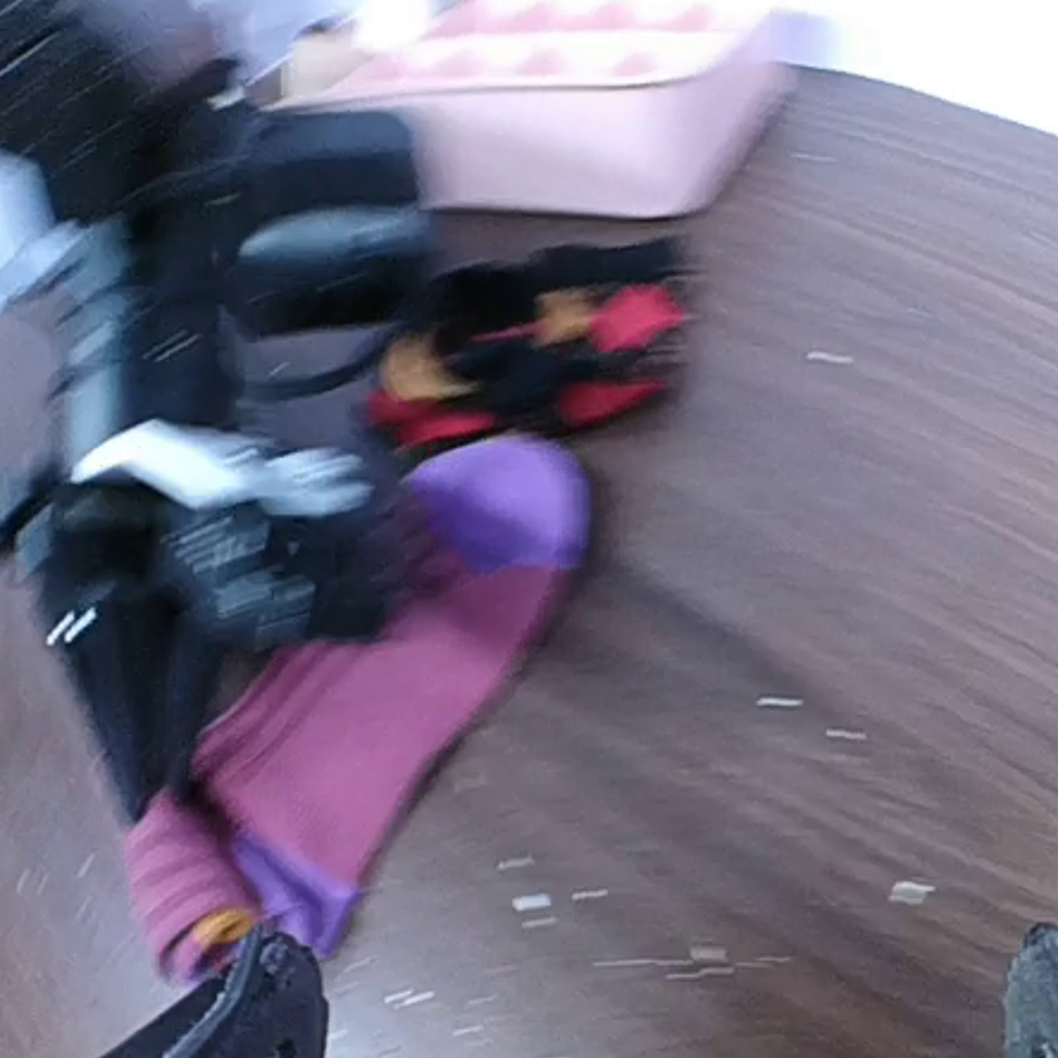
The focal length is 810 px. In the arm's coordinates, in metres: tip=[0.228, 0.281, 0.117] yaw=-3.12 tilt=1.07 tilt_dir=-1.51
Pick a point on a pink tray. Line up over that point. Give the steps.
Pink tray: at (544, 108)
Where the gripper would land: (694, 1037)
Gap right in the image ~ -0.050 m
Gap up in the image ~ 0.370 m
Image right, in the arm's axes = (cos(yaw), sin(yaw)) = (cos(-3.12), sin(-3.12)) = (-1.000, -0.022)
Image up, in the arm's axes = (-sin(yaw), cos(yaw)) = (0.022, -1.000)
Move = gap right * image right + gap up * image up = -0.050 * (-1.000, -0.022) + 0.370 * (0.022, -1.000) = (0.058, -0.369) m
New position = tip + move = (0.228, 0.281) + (0.058, -0.369) = (0.286, -0.088) m
Distance to move = sqrt(0.058**2 + (-0.369)**2) = 0.374 m
Lined up before the move (within 0.02 m)? 0.374 >= 0.02, so no
